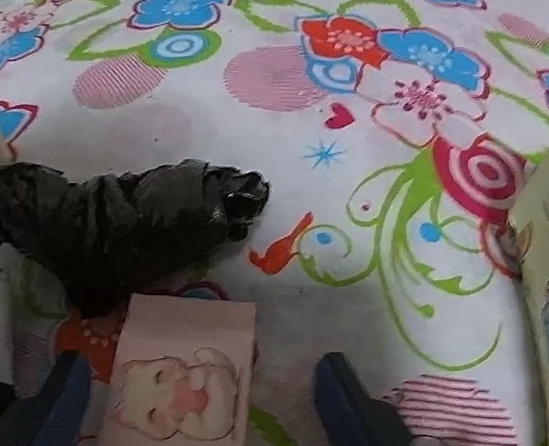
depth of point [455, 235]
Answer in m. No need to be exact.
0.16 metres

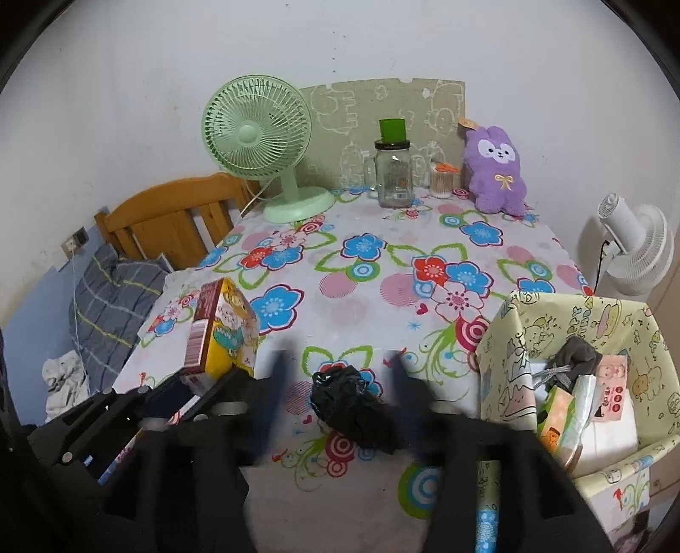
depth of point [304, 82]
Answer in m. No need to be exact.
0.48 metres

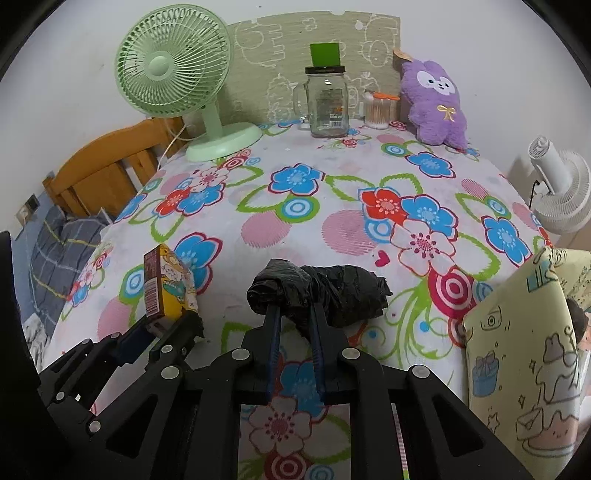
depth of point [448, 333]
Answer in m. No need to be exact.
0.14 metres

